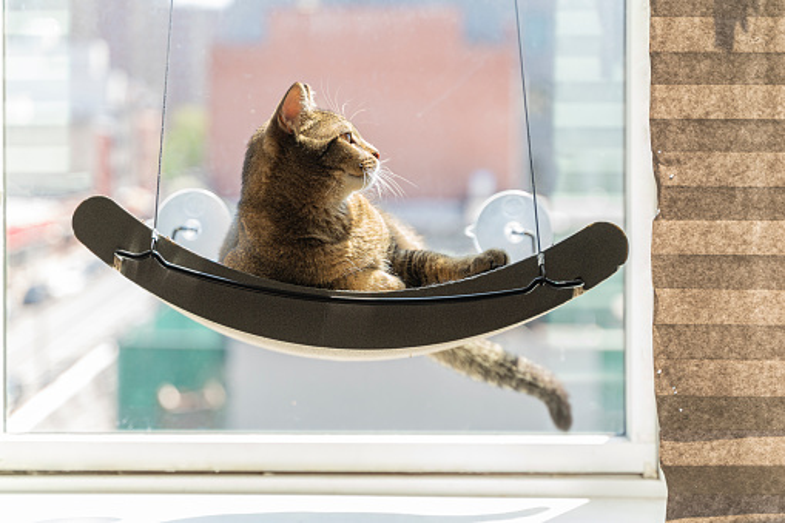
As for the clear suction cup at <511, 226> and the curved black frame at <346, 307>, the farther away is the clear suction cup.
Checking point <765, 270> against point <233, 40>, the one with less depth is point <765, 270>.
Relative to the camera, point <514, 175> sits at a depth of 160 centimetres.
